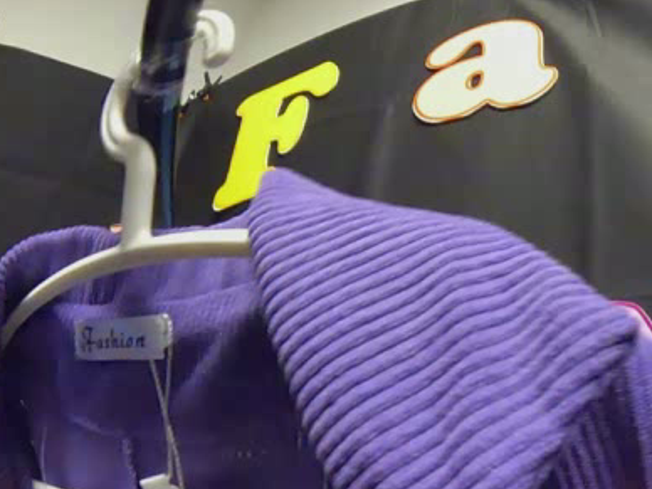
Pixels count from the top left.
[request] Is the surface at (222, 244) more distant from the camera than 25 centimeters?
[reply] No
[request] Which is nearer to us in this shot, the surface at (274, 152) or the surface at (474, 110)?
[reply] The surface at (474, 110)
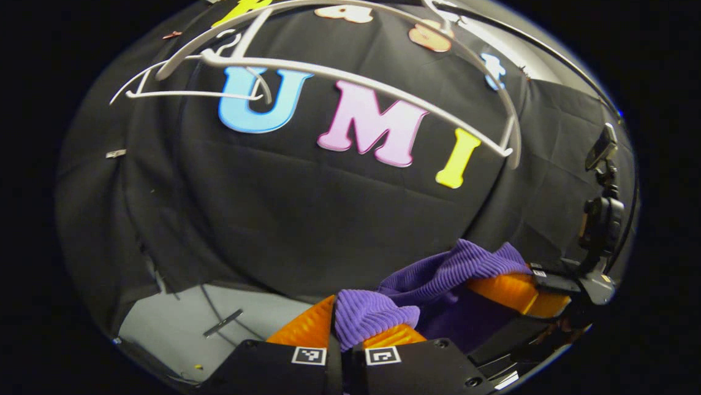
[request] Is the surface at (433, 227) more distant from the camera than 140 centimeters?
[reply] No
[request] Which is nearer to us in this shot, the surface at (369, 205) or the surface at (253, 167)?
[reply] The surface at (253, 167)
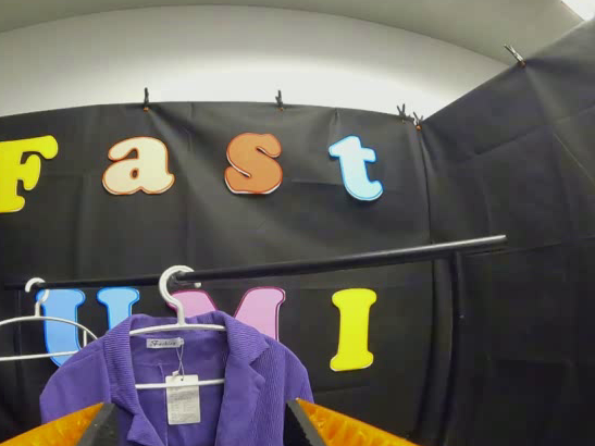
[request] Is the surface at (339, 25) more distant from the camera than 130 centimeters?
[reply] Yes
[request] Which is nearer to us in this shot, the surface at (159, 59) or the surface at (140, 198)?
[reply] The surface at (140, 198)
